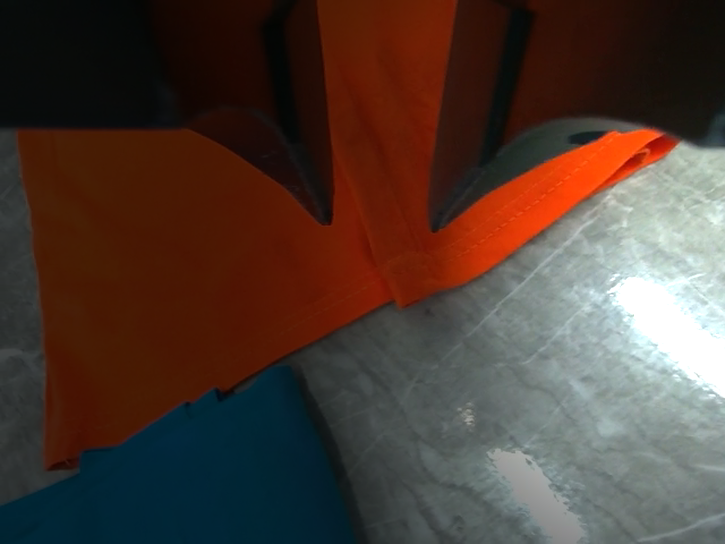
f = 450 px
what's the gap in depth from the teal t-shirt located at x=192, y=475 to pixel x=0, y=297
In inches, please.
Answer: Approx. 4.1 in
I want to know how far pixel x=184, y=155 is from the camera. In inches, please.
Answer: Approx. 10.0 in
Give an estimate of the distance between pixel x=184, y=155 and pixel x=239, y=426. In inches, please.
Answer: Approx. 6.4 in
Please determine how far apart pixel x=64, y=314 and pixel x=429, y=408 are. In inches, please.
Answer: Approx. 8.1 in
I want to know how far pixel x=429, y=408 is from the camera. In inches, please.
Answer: Approx. 6.9 in
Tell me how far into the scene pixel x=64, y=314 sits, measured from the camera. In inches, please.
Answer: Approx. 9.5 in
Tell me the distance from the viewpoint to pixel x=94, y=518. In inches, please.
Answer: Approx. 7.0 in
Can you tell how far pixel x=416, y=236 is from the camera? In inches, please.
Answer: Approx. 7.5 in
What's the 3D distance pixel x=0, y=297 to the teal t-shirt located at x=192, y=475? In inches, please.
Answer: Approx. 7.8 in
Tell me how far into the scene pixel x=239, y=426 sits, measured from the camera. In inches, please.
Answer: Approx. 6.6 in
